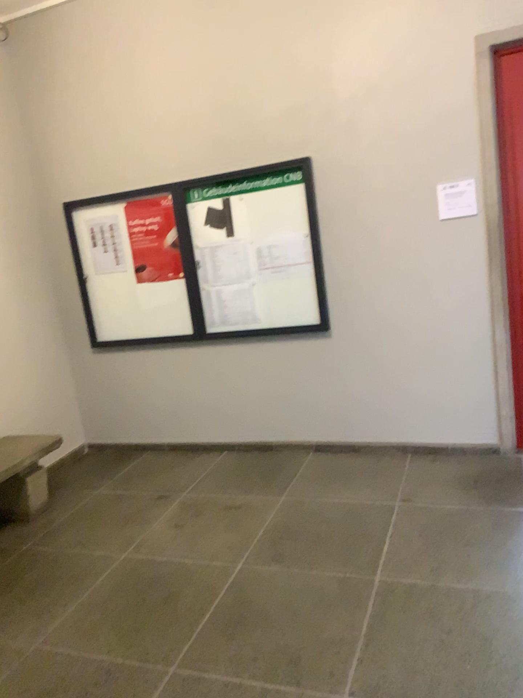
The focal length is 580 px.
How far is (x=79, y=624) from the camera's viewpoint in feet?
8.41

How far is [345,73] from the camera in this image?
11.5 feet

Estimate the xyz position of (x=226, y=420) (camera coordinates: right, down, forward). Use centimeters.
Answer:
(-25, 59, 431)

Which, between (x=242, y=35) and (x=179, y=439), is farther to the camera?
(x=179, y=439)

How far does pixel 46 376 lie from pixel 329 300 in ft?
7.47

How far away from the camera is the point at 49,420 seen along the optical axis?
14.8ft

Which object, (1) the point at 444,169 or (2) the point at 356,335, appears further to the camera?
(2) the point at 356,335

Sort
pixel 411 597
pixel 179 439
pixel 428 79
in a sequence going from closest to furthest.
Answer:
1. pixel 411 597
2. pixel 428 79
3. pixel 179 439

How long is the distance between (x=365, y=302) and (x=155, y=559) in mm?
2007

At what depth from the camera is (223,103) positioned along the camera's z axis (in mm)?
3807

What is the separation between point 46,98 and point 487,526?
4.08 meters

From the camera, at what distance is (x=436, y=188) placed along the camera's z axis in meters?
3.47

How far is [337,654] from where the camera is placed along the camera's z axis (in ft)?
7.16

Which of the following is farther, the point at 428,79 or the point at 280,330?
the point at 280,330

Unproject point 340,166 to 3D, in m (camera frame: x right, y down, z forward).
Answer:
(0.51, -1.10, 3.63)

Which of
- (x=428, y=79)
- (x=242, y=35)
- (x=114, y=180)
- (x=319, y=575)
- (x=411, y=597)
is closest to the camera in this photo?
(x=411, y=597)

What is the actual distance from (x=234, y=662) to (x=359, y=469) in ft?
5.61

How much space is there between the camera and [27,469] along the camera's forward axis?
3582mm

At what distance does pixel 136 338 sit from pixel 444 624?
296 cm

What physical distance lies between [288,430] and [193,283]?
4.13 feet

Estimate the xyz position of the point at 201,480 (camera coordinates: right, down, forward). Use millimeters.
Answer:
(-394, 930, 3877)

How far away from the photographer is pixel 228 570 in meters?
2.81

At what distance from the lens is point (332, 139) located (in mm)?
3611
